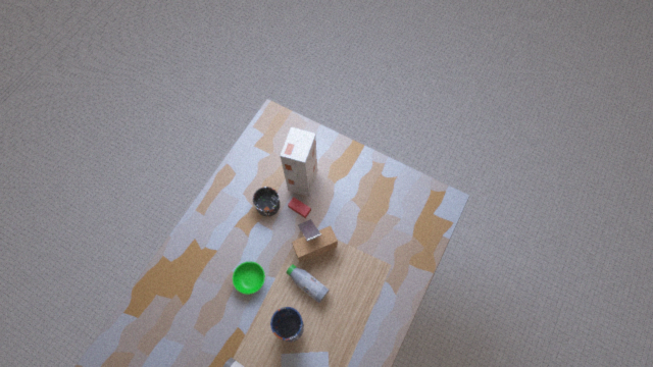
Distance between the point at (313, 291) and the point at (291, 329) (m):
0.114
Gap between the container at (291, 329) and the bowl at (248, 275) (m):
0.089
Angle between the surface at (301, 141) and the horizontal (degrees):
0
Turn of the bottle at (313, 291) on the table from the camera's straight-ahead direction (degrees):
51
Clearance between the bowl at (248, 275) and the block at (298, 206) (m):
0.181
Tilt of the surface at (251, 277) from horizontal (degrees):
1
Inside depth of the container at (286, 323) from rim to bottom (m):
0.116
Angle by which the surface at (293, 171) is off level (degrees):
90
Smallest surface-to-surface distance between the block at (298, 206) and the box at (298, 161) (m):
0.021
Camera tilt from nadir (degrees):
23
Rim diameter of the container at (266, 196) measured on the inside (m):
0.068
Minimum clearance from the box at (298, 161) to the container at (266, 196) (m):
0.035
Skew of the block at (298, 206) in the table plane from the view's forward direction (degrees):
55
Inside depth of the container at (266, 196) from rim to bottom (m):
0.044
